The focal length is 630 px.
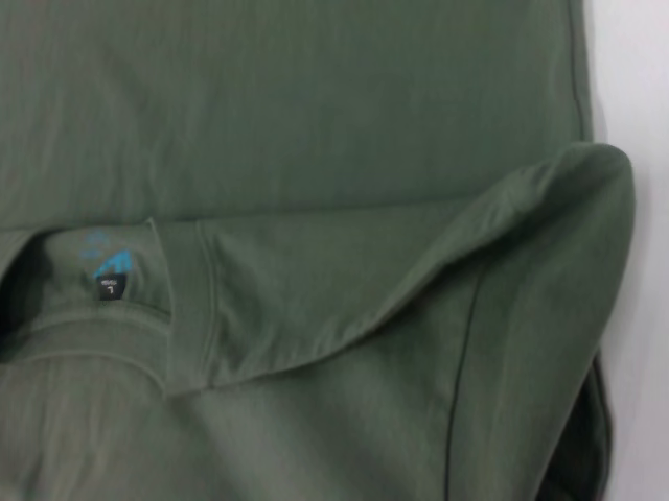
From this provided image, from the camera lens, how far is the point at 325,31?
0.323m

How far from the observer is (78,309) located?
36.5cm

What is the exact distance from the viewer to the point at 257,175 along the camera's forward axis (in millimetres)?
321

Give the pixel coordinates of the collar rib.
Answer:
[188,312]

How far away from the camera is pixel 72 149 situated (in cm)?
41.1

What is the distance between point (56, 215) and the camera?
40.0 centimetres

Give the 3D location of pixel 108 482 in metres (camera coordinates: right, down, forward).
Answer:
(-0.115, 0.114, 0.318)

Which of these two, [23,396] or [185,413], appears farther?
[23,396]

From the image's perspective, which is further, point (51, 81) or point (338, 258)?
point (51, 81)

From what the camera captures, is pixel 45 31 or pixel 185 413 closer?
pixel 185 413

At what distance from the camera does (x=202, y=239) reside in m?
0.330

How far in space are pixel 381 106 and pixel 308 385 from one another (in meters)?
0.132

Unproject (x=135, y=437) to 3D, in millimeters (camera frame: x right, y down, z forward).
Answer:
(-101, 91, 316)

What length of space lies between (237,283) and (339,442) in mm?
94

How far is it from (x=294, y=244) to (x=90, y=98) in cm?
21.0

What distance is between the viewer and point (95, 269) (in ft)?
1.204

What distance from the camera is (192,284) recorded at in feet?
1.064

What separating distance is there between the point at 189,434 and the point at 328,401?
0.253ft
